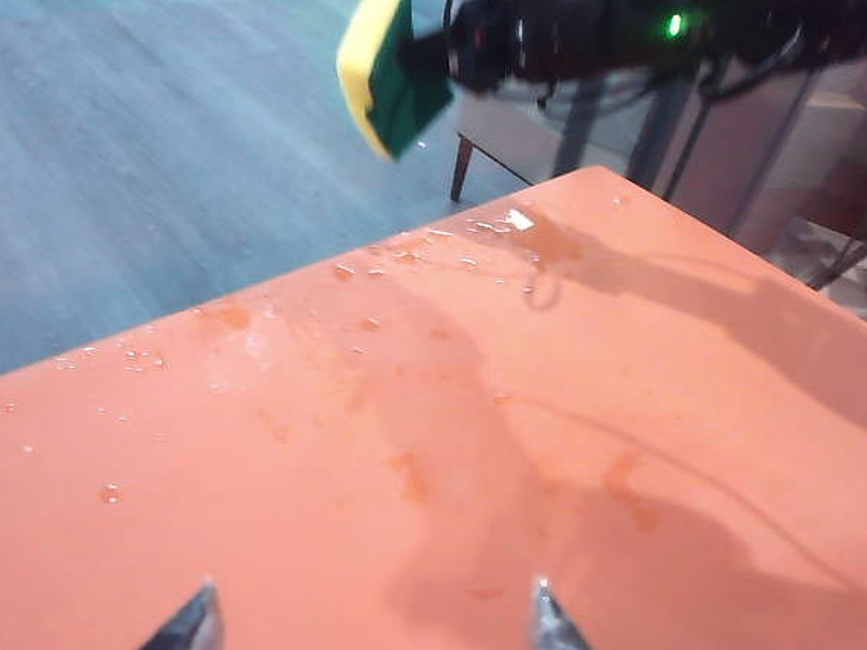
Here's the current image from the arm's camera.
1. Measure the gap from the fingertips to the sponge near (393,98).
About 44.0 centimetres.
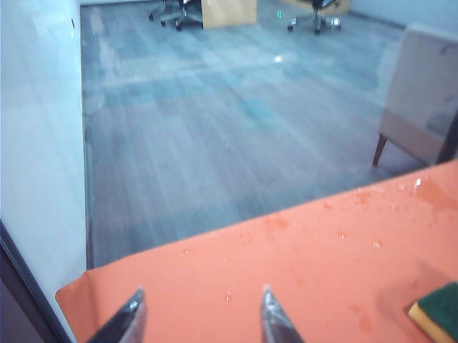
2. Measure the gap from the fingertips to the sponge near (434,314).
About 37.0 centimetres.
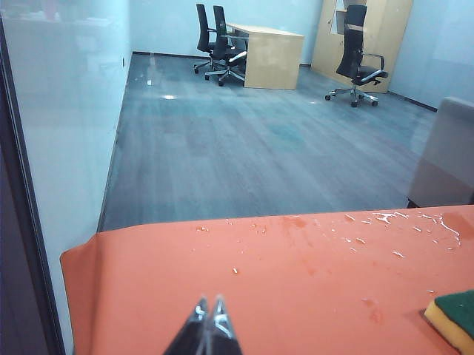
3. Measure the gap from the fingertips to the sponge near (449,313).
About 35.0 centimetres.
